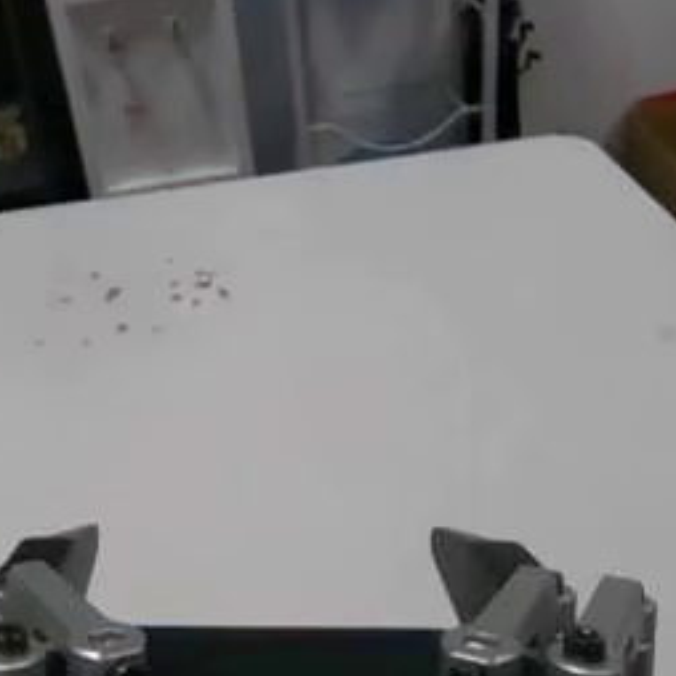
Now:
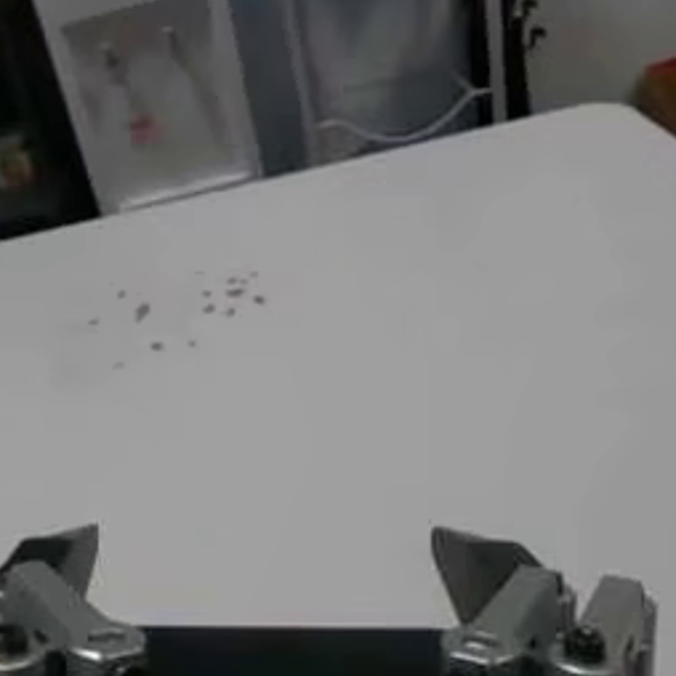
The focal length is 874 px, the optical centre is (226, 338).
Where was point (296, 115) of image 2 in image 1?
[290, 116]
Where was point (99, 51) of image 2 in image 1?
[102, 35]
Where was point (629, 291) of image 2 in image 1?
[565, 316]
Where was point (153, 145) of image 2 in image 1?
[147, 131]
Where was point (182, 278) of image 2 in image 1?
[156, 266]
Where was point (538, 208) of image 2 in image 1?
[495, 231]
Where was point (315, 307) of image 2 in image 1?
[276, 305]
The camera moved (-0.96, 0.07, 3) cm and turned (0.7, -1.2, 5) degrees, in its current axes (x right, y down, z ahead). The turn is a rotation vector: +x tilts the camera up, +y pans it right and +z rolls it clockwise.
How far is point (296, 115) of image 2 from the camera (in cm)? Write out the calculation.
Same point in image 1: (290, 116)
Lens distortion: small
Without the rotation = (290, 116) rotated by (-0.7, 1.2, -5) degrees = (289, 121)
Parallax in x = 289 − 296 = -7 px, too small to triangulate
Depth ≈ 183.3 cm
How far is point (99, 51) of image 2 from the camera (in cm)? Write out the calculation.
Same point in image 1: (102, 35)
Lens distortion: small
Without the rotation = (102, 35) rotated by (-0.7, 1.2, -5) degrees = (96, 59)
Parallax in y = 59 − 51 = 8 px, too small to triangulate
Depth ≈ 139.8 cm
